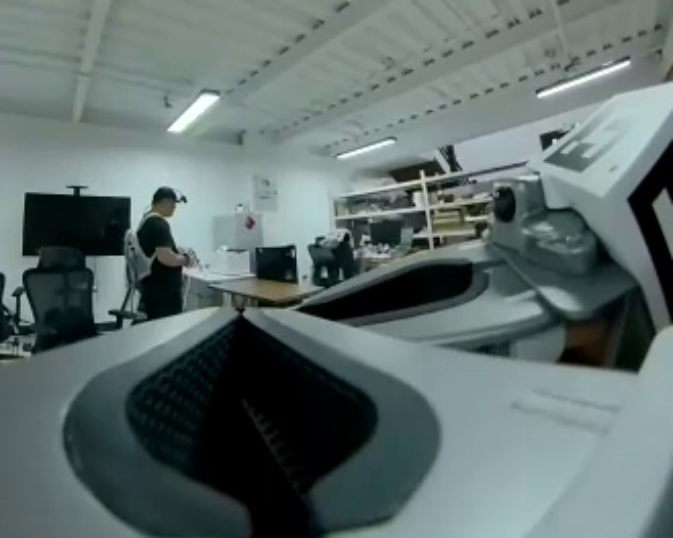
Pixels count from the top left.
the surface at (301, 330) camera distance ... 0.099 meters
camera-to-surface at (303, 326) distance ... 0.102 meters
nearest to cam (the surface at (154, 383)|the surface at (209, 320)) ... the surface at (154, 383)
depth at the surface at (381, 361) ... 0.086 meters
